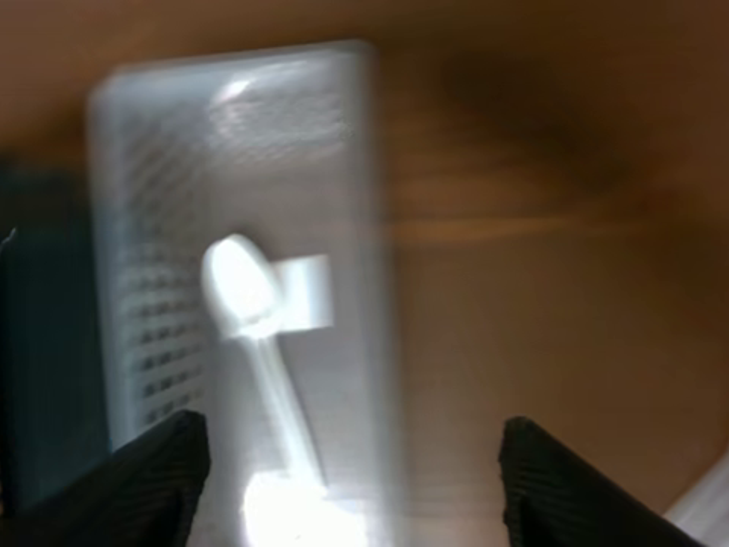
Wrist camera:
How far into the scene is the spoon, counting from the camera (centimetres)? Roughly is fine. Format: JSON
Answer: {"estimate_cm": 30}
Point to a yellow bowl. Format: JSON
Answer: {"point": null}
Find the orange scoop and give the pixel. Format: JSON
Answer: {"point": null}
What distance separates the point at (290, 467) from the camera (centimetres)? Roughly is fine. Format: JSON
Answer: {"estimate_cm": 30}
